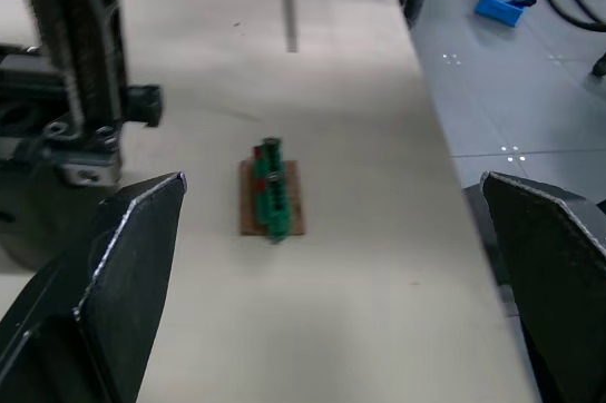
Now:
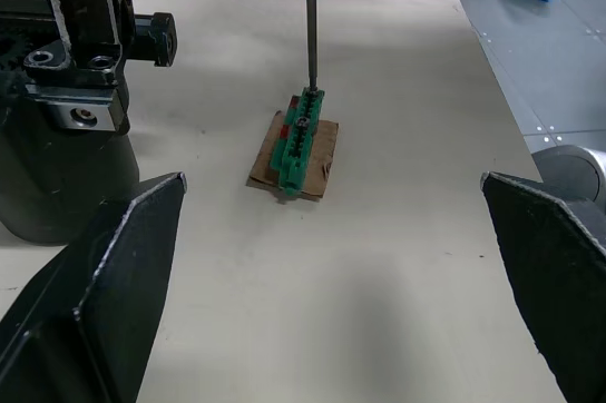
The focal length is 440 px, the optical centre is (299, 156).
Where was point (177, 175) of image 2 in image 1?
on the gripper
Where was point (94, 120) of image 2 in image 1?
[96, 178]
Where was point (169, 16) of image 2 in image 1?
[159, 87]
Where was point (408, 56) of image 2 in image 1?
[365, 102]
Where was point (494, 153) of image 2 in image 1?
[433, 192]
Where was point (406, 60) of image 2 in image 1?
[363, 106]
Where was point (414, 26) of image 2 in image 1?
[372, 74]
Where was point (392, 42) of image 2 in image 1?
[352, 89]
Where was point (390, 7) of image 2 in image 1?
[352, 55]
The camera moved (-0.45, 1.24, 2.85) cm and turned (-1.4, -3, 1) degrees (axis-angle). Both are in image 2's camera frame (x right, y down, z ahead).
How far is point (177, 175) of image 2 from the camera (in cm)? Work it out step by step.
Same point in image 1: it moves with the camera, so can't triangulate
Estimated depth ≈ 9.6 cm
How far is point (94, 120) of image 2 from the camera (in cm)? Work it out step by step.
Same point in image 1: (96, 178)
Lens distortion: small
Corrected for the turn = (96, 178) rotated by (1.4, 3, -1) degrees = (124, 170)
Parallax in y = 170 − 120 = 50 px
Pixels from centre = 170 − 156 = 14 px
Depth = (focal length × move down − pixels from centre × move ahead) ÷ parallax = (440 × 1.24 − 14 × 2.85) ÷ 50 = (545.6 − 39.9) ÷ 50 = 505.7 ÷ 50 = 10.1 cm
